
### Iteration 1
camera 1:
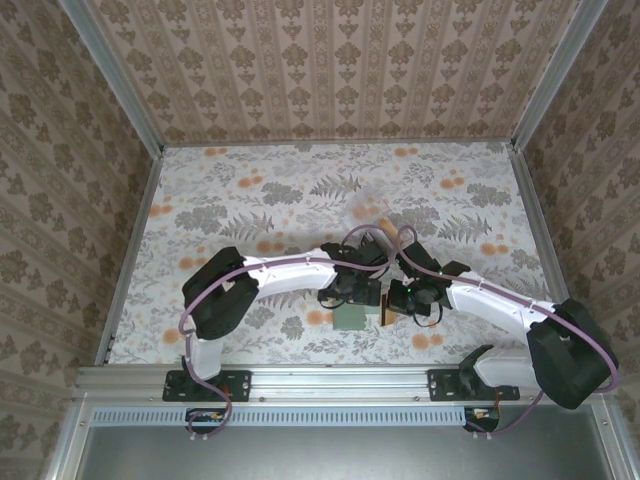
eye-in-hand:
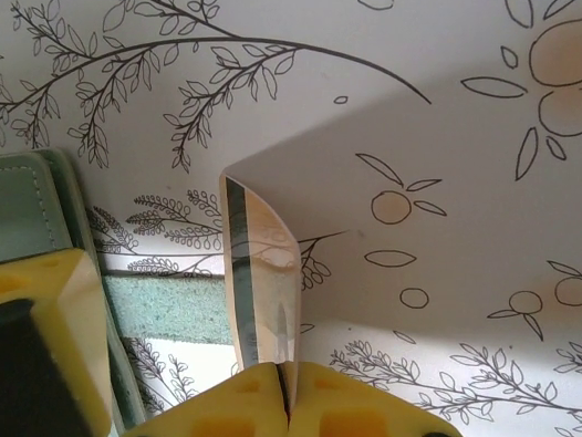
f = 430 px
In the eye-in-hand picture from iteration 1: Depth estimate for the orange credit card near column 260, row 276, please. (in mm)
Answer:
112
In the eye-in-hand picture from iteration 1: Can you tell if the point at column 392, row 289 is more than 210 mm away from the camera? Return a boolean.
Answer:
false

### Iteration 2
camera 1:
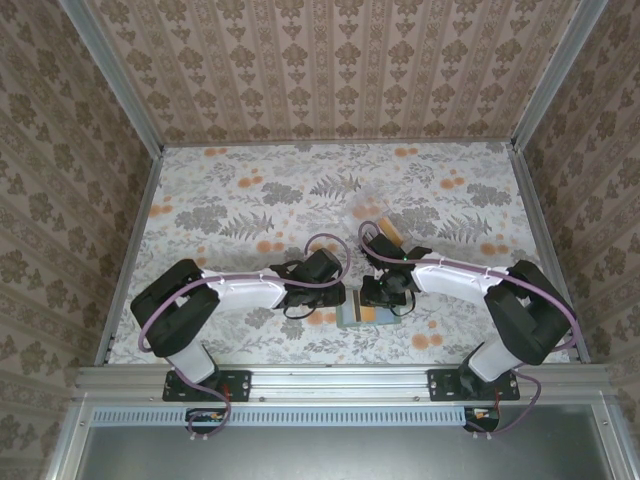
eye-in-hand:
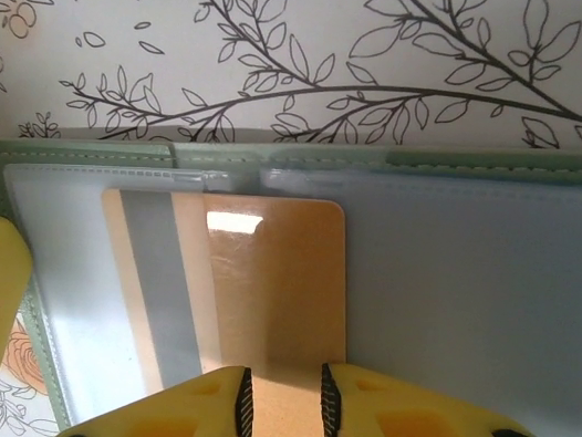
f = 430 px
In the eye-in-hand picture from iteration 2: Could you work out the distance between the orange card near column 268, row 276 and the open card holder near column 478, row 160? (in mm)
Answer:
47
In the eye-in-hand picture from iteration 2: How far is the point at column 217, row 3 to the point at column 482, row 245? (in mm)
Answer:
66
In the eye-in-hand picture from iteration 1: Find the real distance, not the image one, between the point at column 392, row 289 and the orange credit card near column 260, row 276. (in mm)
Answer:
33
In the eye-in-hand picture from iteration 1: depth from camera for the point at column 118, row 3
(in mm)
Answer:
102
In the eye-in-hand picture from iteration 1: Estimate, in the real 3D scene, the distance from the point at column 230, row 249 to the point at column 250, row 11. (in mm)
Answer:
57
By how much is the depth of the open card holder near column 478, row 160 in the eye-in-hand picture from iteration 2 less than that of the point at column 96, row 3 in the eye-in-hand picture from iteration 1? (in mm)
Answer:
28
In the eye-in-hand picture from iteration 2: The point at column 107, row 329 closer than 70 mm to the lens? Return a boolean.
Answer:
false
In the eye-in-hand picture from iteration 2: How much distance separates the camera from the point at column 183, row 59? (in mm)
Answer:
86
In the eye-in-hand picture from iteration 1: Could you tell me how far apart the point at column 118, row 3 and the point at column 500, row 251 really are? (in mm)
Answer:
104
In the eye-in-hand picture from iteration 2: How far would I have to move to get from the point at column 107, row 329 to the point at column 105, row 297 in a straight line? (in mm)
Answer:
11
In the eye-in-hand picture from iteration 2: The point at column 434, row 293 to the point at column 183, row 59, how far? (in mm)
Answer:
68
